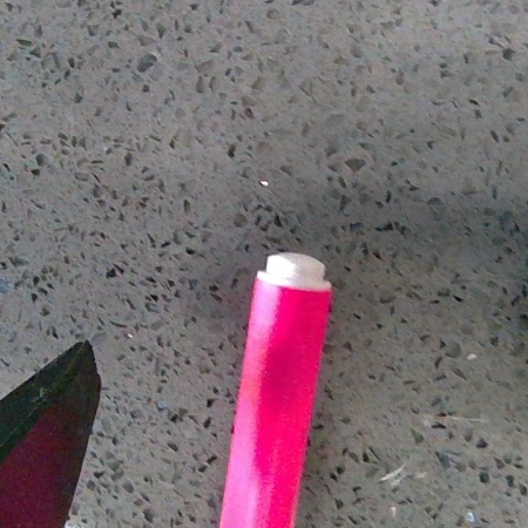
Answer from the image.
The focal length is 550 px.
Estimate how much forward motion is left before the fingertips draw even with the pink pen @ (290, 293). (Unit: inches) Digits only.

0.5

